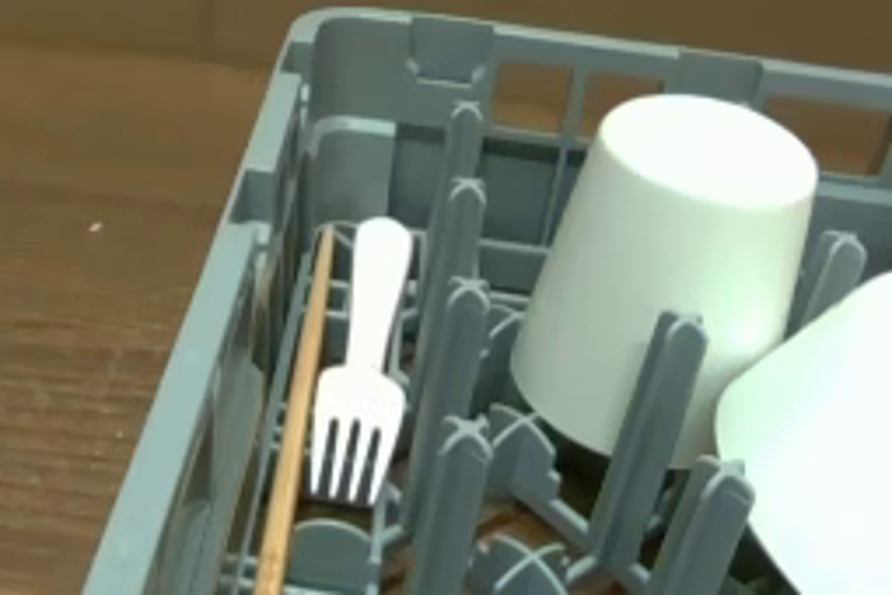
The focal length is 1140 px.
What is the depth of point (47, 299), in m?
0.416
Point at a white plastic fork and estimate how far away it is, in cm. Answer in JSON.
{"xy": [355, 400], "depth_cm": 32.3}
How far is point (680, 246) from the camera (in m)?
0.288
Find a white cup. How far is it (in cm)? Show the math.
Location: (680, 239)
Edge pixels: (603, 453), (737, 107)
Apparent span = sqrt((737 - 603)^2 + (453 - 107)^2) = 371 px
Real span: about 10.2 cm
Distance = focal length * real span / apparent span = 1140 * 10.2 / 371 = 31.3 cm
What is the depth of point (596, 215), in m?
0.304
